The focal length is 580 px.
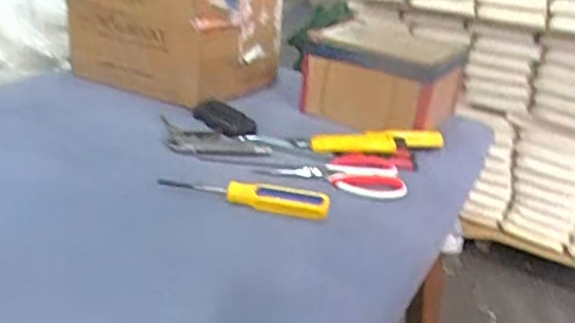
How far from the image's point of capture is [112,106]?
86.6cm

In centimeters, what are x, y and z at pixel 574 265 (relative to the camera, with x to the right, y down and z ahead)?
(89.5, 32.3, 181.5)

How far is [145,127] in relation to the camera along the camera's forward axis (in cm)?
80.1

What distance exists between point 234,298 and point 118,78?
59.1 centimetres

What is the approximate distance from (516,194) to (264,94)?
1202 mm

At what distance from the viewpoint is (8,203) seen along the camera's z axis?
2.023ft

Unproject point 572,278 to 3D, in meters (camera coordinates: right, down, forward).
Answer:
(0.871, 0.357, 1.775)

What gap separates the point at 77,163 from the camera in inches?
27.33

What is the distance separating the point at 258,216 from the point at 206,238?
61mm

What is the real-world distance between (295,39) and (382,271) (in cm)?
167.6

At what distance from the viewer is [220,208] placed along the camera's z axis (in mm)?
628

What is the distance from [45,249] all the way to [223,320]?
0.213 meters

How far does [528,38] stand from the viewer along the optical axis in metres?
1.601

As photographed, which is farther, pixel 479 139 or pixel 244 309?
pixel 479 139

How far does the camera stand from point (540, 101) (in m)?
1.677

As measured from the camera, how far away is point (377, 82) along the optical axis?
2.798 ft

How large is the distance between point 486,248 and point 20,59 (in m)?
1.569

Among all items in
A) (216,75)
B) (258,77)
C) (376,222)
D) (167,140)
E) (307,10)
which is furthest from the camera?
(307,10)

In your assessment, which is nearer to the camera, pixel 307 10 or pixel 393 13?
pixel 393 13

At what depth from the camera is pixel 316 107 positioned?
0.898m

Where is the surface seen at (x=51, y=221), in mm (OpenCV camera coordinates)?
(-246, 63, 607)

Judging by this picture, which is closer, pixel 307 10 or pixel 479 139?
pixel 479 139

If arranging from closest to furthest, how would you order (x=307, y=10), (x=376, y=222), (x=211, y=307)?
(x=211, y=307) < (x=376, y=222) < (x=307, y=10)
